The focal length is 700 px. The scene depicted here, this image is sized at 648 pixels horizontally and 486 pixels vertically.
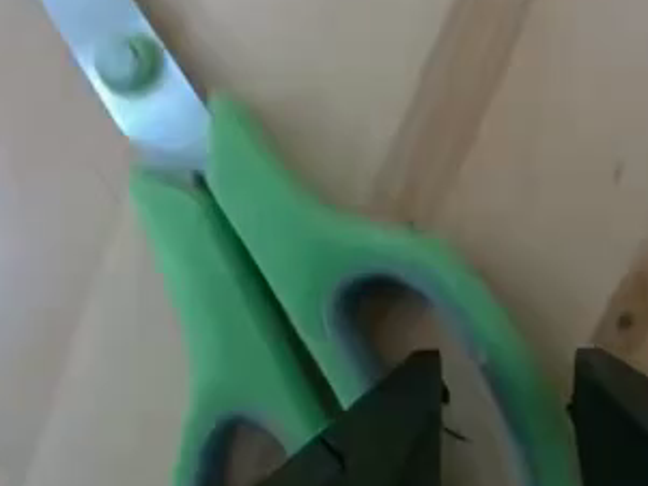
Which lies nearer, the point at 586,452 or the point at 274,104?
the point at 586,452

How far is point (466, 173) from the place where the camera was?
4.46 inches

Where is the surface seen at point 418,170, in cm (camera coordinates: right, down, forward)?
(1.6, -1.2, 11.6)

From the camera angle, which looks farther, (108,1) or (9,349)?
(9,349)

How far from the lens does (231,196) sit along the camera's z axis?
12.1 cm

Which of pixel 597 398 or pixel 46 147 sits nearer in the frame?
pixel 597 398

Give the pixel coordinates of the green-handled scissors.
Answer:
(330,345)

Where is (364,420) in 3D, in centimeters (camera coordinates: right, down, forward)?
(0.5, 2.0, 8.0)

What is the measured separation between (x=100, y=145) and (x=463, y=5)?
0.237 ft

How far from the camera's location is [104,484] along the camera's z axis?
0.480ft

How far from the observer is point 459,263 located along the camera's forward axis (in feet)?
0.36

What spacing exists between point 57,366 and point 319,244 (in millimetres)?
65

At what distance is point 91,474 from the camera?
147mm

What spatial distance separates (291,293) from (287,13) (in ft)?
0.16

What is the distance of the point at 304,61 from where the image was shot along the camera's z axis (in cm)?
12.2

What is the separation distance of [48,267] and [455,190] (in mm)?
82

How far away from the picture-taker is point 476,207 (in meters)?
0.11

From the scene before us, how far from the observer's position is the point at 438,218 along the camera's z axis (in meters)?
0.12
